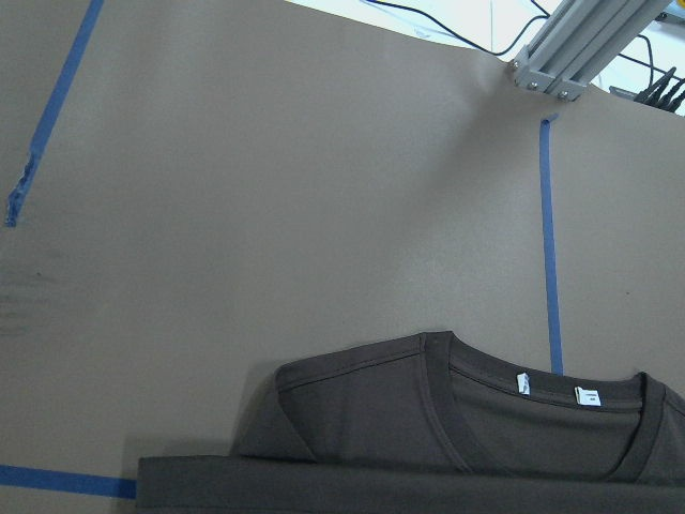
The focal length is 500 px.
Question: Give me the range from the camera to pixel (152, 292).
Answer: 12.9 inches.

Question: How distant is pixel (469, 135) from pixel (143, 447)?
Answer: 13.8 inches.

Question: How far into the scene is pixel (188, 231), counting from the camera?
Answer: 13.7 inches.

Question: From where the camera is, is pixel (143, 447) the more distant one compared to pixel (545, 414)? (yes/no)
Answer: No.

